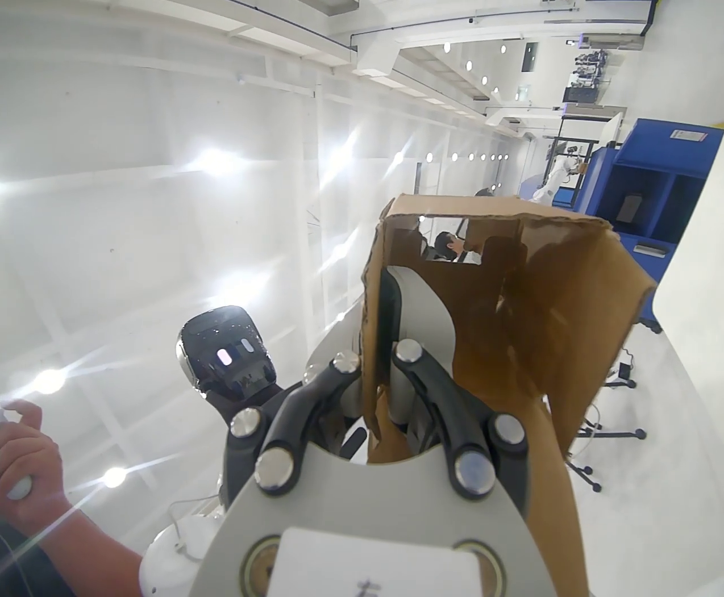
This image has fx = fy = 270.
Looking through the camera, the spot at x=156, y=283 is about 324.4 cm away.
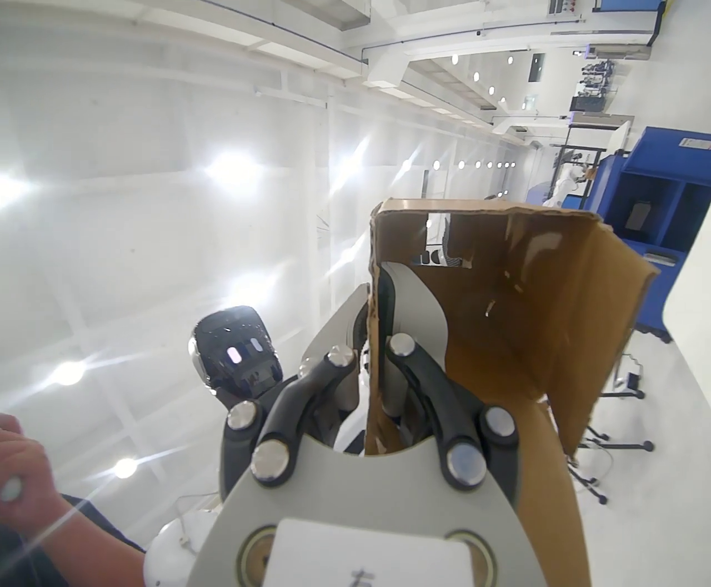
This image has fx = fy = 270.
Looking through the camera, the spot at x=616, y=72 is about 446.2 cm away.
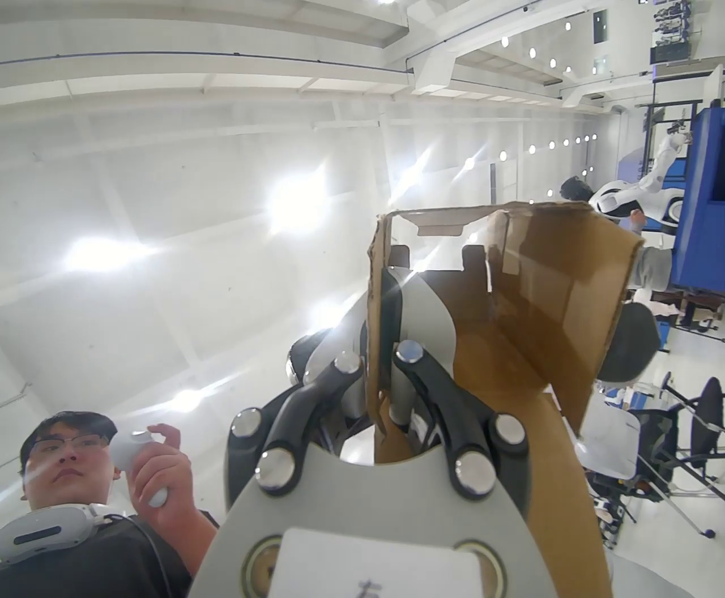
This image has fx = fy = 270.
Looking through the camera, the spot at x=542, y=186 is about 660.8 cm away.
